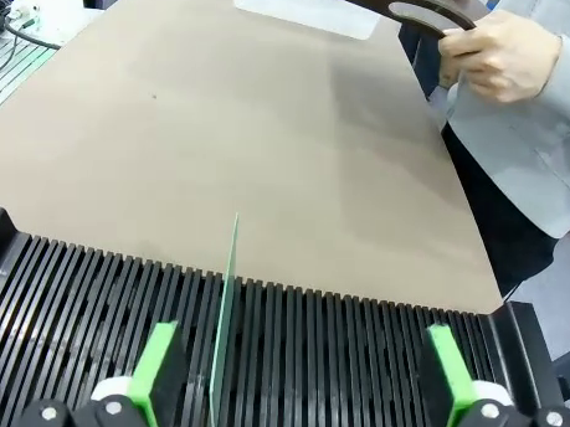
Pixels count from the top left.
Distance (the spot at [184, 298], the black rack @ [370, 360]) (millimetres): 142
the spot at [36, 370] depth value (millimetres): 240
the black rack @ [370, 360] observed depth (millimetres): 306
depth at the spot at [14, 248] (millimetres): 297
